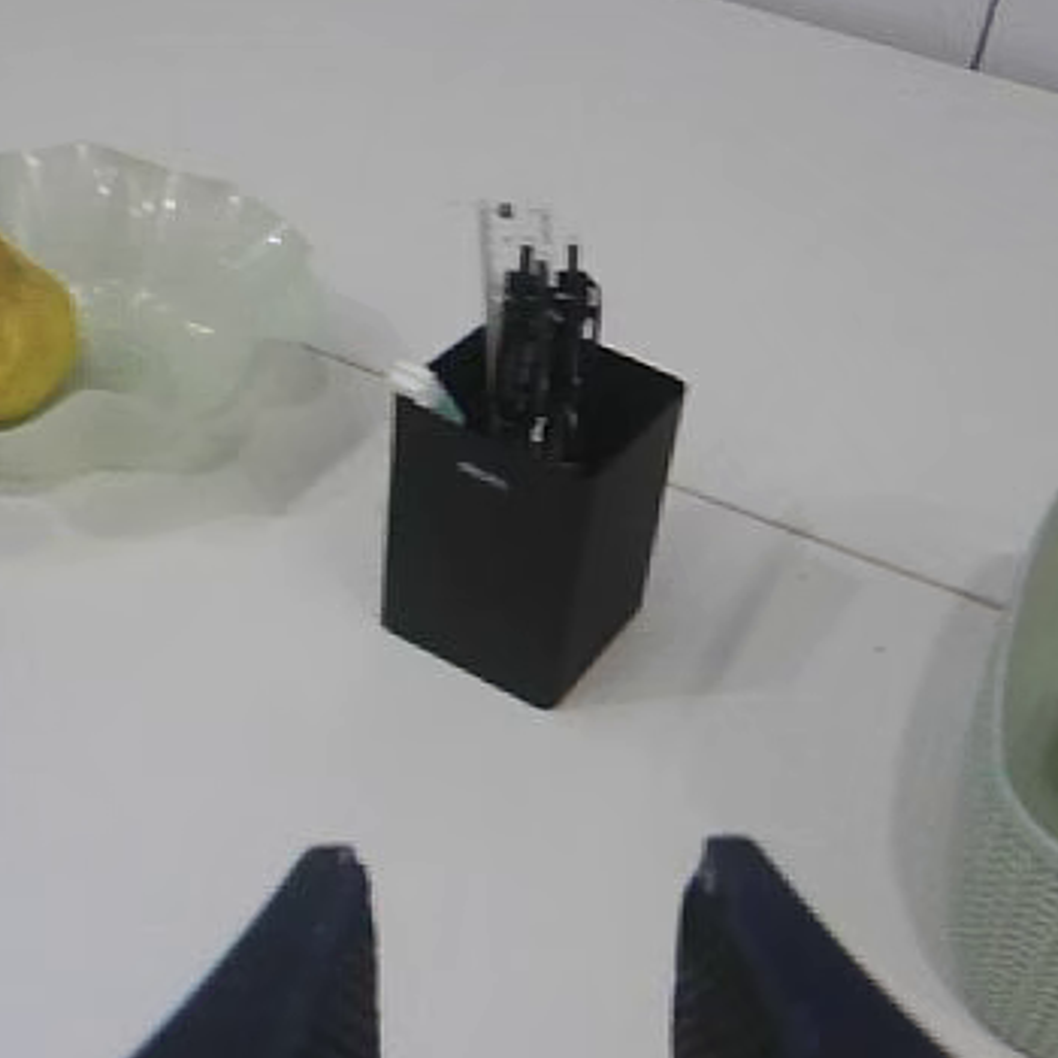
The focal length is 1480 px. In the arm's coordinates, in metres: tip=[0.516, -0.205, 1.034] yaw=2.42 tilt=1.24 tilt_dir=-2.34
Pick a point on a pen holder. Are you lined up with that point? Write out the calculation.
Pen holder: pixel (518, 554)
Where the gripper would land if lowered vertically: below the image
Error right in the image: about 0.037 m
Error up in the image: about 0.280 m
Image right, in the arm's axes = (cos(yaw), sin(yaw)) = (cos(2.42), sin(2.42)) = (-0.751, 0.661)
Image up, in the arm's axes = (-sin(yaw), cos(yaw)) = (-0.661, -0.751)
Move = error right * image right + error up * image up = 0.037 * (-0.751, 0.661) + 0.280 * (-0.661, -0.751) = (-0.213, -0.186) m
New position = tip + move = (0.516, -0.205) + (-0.213, -0.186) = (0.303, -0.391) m
Distance to move = sqrt((-0.213)^2 + (-0.186)^2) = 0.283 m
Lined up (within 0.02 m)? 0.283 >= 0.02, so no
